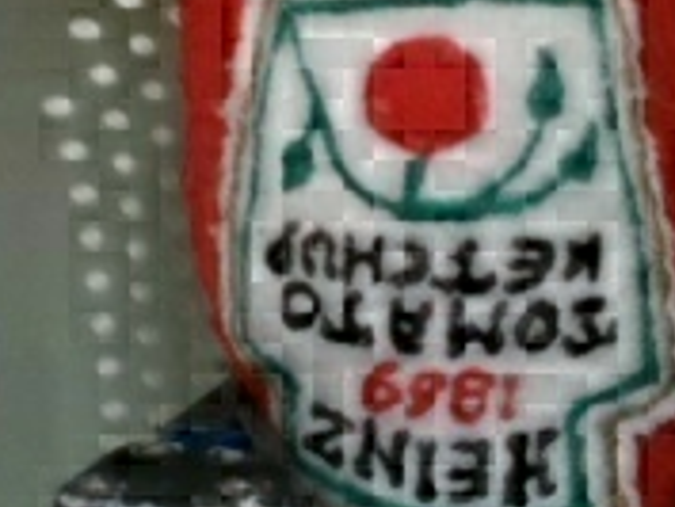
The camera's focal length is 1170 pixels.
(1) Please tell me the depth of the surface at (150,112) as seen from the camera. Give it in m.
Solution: The distance from the camera to the surface at (150,112) is 0.175 m.
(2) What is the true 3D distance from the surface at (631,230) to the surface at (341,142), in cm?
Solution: The real-world distance between the surface at (631,230) and the surface at (341,142) is approximately 3.5 cm.
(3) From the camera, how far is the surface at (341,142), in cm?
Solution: From where the picture was taken, the surface at (341,142) is about 14.3 cm away.
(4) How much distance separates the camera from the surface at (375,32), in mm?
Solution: Seen from the camera, the surface at (375,32) lies at a depth of 141 mm.
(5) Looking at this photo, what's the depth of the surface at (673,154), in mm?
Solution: Along the camera's viewing axis, the surface at (673,154) is 143 mm out.
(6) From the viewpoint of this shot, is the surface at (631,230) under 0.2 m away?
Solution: Yes.
